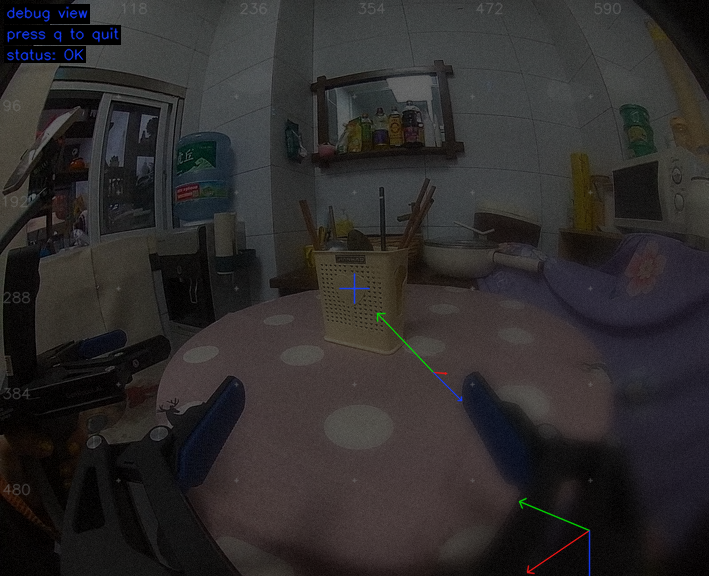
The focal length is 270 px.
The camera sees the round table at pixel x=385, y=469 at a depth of 196 mm.
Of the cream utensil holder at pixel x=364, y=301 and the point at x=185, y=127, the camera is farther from the point at x=185, y=127.
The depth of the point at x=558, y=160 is 951 mm.
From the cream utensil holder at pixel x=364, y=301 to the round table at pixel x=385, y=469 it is 252 mm.
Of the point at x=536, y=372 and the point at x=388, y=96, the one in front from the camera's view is the point at x=536, y=372.
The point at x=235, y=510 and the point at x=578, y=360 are 473 mm apart.
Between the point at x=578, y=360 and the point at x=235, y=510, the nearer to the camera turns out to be the point at x=235, y=510.
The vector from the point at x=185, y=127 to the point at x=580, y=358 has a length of 1727 mm.
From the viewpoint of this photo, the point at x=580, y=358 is 310 mm away.
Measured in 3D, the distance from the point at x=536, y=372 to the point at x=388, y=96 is 1455 mm.
